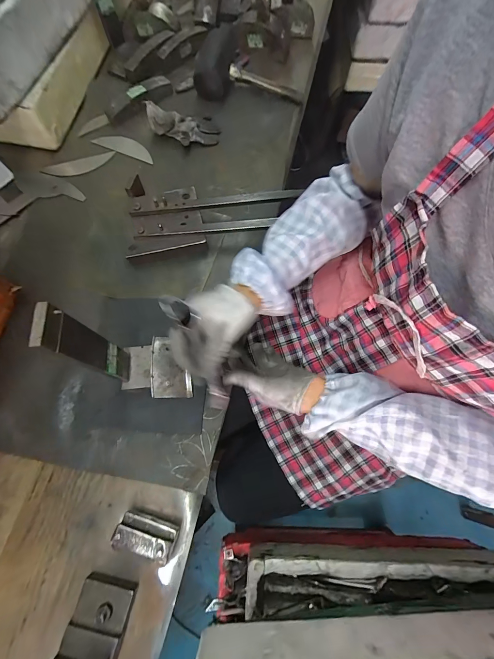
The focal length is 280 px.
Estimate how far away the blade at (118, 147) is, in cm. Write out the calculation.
Endpoints: (91, 140), (153, 163)
Actual size ≈ 14.0 cm
Size in the image = sqrt((153 - 91)^2 + (163 - 140)^2) = 66 px
Depth = focal length * actual size / size in the image = 280 * 14.0 / 66 = 59.4 cm
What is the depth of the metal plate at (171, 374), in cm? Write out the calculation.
Endpoints: (166, 337), (166, 398)
Actual size ≈ 9.0 cm
Size in the image = 398 - 337 = 61 px
Depth = focal length * actual size / size in the image = 280 * 9.0 / 61 = 41.3 cm
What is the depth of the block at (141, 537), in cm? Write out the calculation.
Endpoints: (116, 526), (174, 546)
Actual size ≈ 7.7 cm
Size in the image = sqrt((174 - 116)^2 + (546 - 526)^2) = 61 px
Depth = focal length * actual size / size in the image = 280 * 7.7 / 61 = 35.3 cm
